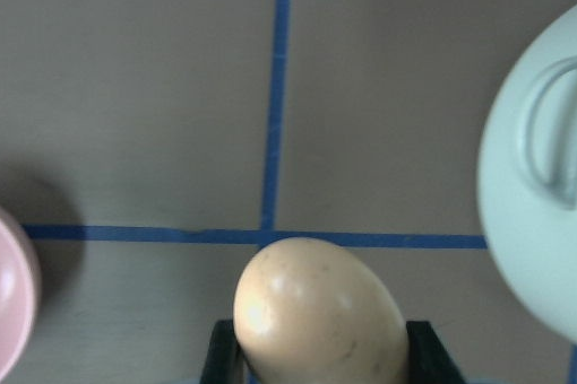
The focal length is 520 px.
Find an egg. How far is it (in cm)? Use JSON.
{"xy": [318, 322], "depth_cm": 13.5}
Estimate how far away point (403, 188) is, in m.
0.35
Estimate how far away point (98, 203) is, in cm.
33.5
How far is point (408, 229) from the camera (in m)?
0.35
